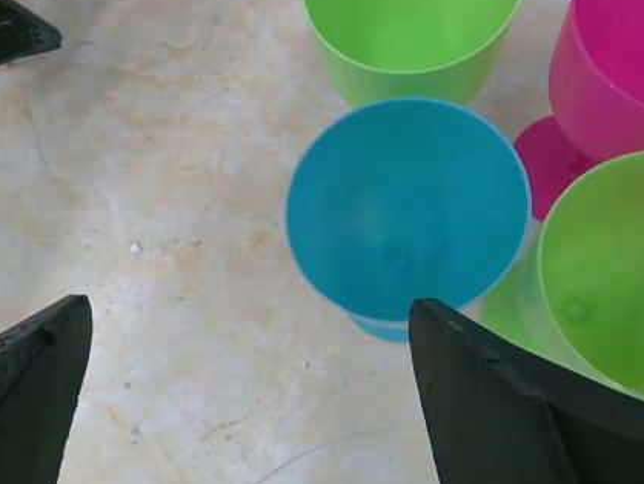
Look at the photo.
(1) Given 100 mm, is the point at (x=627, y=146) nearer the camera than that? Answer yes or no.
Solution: No
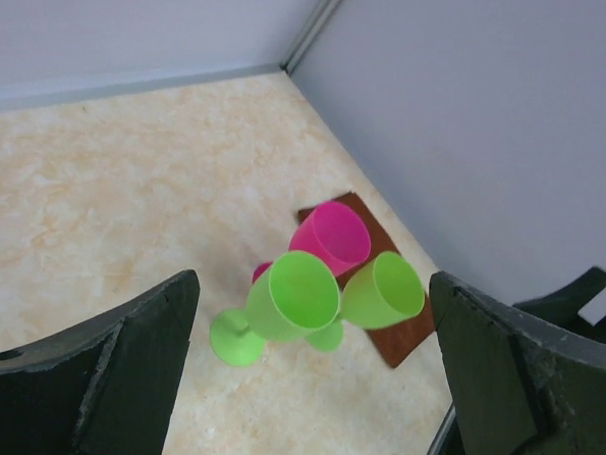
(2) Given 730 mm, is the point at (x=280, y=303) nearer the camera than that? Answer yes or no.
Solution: Yes
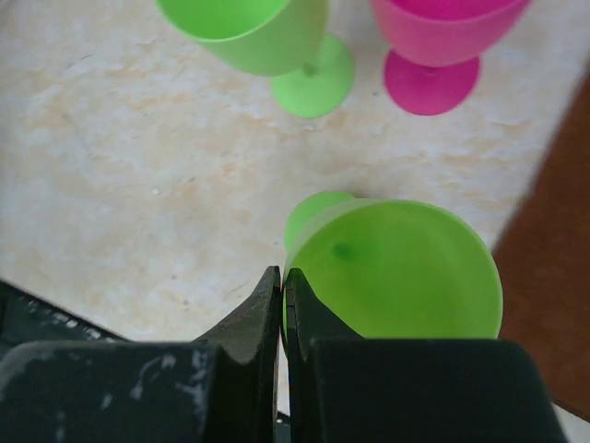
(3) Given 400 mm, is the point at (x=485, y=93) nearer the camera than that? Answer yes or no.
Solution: Yes
